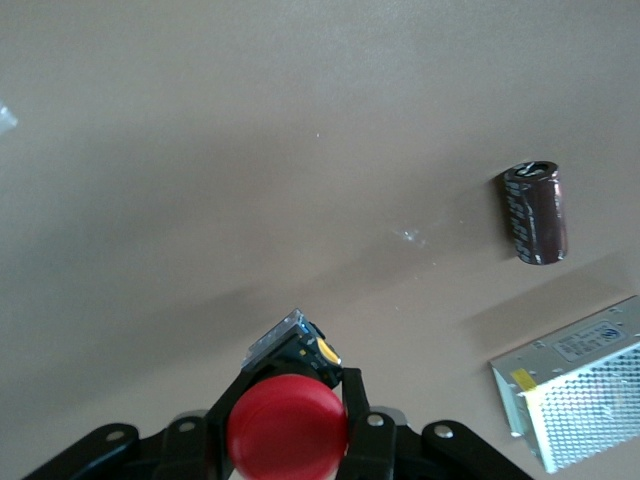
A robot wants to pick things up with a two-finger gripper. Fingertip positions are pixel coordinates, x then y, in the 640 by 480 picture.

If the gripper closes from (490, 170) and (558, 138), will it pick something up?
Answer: No

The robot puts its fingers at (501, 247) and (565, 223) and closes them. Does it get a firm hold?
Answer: Yes

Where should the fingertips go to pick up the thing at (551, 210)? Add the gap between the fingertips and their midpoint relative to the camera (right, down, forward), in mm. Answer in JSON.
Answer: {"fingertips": [[486, 222], [575, 219]], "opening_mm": 67, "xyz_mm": [141, -16, 261]}

